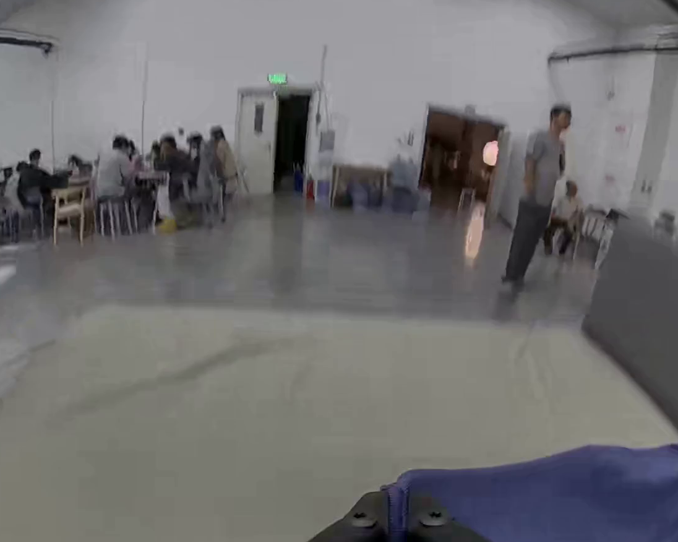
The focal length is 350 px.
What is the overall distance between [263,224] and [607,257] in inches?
164.87

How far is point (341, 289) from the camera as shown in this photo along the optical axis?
2.781 m

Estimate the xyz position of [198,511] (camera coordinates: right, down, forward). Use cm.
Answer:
(-26.4, 40.0, 48.9)

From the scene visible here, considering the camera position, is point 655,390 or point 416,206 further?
point 416,206

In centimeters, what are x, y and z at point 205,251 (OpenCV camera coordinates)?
(-139.0, -23.8, 356.6)

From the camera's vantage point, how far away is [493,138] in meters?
6.775

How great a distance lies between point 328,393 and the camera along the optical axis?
2.696ft

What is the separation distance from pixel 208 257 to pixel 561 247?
15.565 feet

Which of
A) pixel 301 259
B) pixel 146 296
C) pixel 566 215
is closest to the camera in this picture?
pixel 146 296

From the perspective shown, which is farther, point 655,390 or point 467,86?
point 467,86

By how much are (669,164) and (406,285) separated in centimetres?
662.7

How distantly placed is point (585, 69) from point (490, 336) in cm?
805.1

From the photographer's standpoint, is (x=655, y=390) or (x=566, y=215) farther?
(x=566, y=215)

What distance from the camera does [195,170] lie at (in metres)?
4.189

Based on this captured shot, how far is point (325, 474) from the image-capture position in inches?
23.24

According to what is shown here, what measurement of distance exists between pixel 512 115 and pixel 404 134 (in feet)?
7.458

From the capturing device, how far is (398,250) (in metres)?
4.023

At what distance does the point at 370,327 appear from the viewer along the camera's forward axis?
3.777 feet

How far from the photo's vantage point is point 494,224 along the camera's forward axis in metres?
6.351

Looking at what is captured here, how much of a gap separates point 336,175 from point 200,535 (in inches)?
241.17

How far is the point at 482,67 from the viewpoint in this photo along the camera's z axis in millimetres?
5875

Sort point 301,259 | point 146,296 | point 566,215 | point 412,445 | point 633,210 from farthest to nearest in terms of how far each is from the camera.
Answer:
1. point 633,210
2. point 566,215
3. point 301,259
4. point 146,296
5. point 412,445

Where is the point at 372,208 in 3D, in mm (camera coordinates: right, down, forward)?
(568, -1100, 6153)
